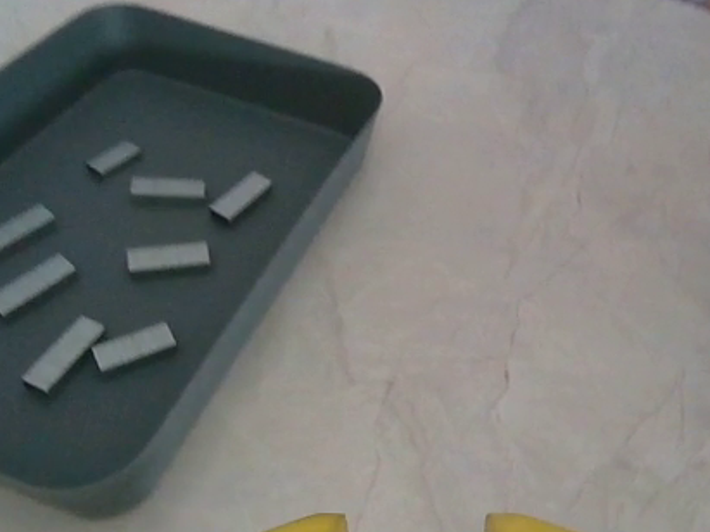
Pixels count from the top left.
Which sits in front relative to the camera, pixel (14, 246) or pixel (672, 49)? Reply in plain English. That would be pixel (14, 246).
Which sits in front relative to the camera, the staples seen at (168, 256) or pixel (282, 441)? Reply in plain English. That would be pixel (282, 441).
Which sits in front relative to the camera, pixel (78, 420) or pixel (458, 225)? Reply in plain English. That would be pixel (78, 420).
